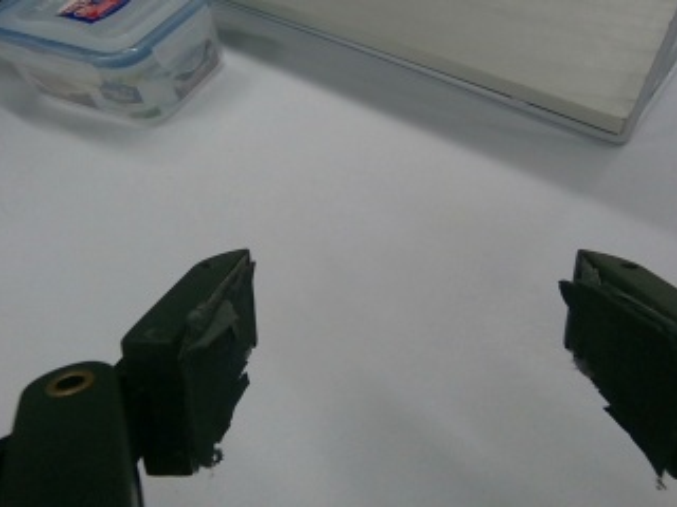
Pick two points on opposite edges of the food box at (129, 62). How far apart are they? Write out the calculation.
Real span ≈ 12.5 cm
Opposite edges: (9, 62), (218, 62)
Span in pixels = 218 − 9 = 209 px
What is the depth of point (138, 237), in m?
0.23
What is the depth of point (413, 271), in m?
0.20
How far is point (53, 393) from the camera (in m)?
0.06
